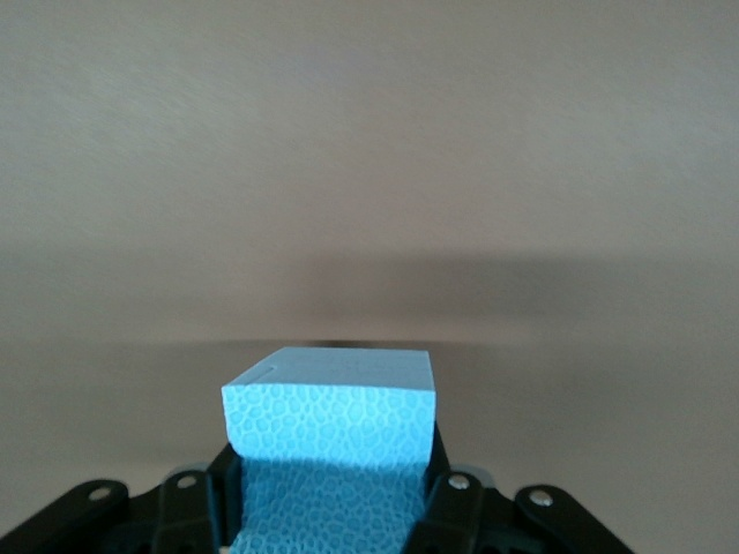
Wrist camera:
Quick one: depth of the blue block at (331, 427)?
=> Around 12.7cm.
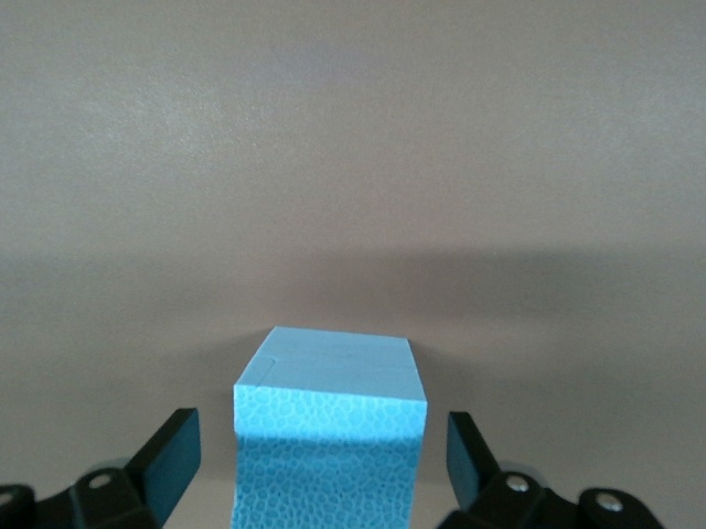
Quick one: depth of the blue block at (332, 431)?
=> Around 13.2cm.
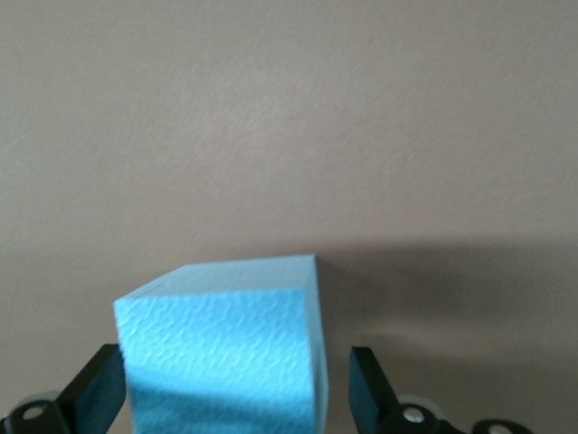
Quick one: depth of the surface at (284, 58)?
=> Around 17.7cm.
